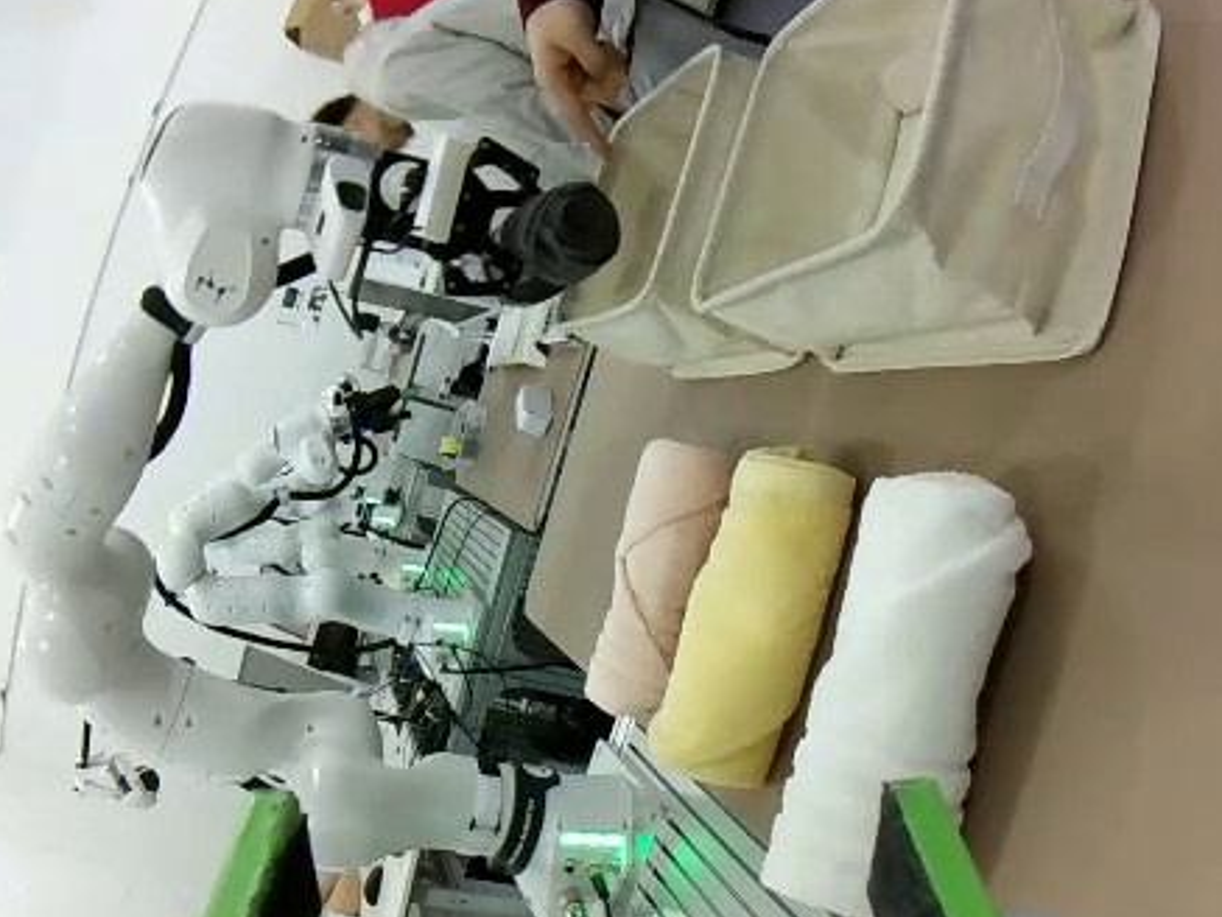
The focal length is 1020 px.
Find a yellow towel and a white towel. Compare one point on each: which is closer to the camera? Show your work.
Yellow towel: pixel (759, 599), depth ≈ 61.4 cm
White towel: pixel (943, 538), depth ≈ 44.2 cm
Comparison: 44.2 < 61.4
Answer: white towel
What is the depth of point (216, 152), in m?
0.691
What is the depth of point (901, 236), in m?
0.427
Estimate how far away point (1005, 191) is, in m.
0.430
